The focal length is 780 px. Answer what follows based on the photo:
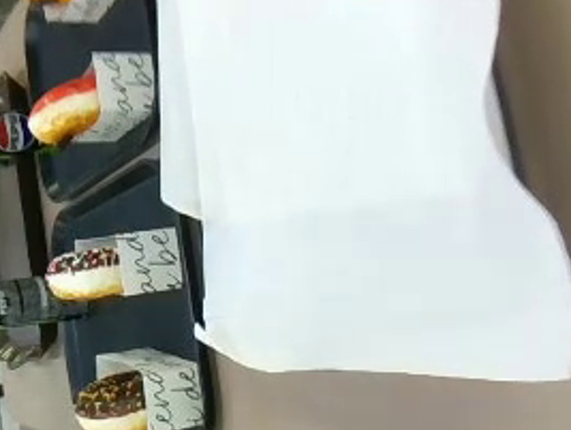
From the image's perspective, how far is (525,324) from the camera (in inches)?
12.47

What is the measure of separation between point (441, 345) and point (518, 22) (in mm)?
154

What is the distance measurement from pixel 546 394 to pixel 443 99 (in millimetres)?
142

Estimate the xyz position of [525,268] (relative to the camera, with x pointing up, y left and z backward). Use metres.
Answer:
(-0.020, -0.100, -0.315)

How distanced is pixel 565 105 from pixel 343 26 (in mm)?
124

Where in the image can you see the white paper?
[364,80]

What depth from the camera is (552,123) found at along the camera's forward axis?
34.1 centimetres

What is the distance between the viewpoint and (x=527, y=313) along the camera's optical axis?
31.6 centimetres

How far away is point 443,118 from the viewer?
350mm

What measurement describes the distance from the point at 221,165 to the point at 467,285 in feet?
0.635

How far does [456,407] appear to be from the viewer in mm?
395

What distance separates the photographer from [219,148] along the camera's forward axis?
48.4 centimetres

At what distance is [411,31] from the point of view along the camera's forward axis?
0.361 m

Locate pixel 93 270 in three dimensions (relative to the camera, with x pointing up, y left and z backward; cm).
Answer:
(-4.1, 14.4, -57.5)

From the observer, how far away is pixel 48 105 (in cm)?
63.3
